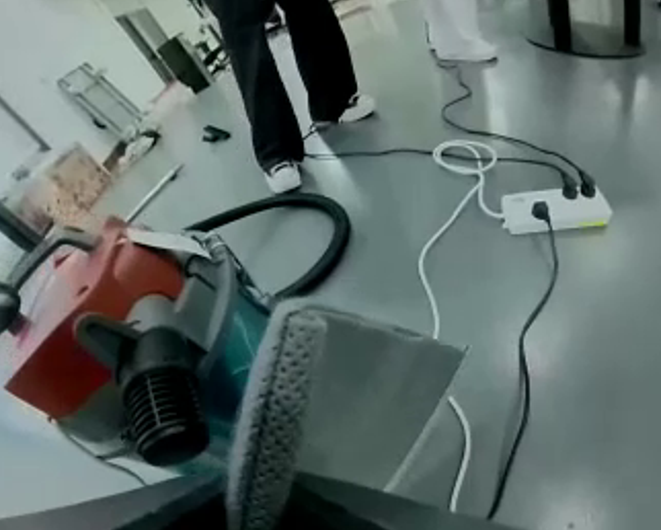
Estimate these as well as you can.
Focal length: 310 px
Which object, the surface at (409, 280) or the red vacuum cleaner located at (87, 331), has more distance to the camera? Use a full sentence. Of the surface at (409, 280) and the red vacuum cleaner located at (87, 331), the one farther from the camera is the surface at (409, 280).
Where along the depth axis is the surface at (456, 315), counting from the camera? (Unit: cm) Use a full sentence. The camera sees the surface at (456, 315) at a depth of 55.9 cm.
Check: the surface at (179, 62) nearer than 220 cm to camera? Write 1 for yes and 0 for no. 0
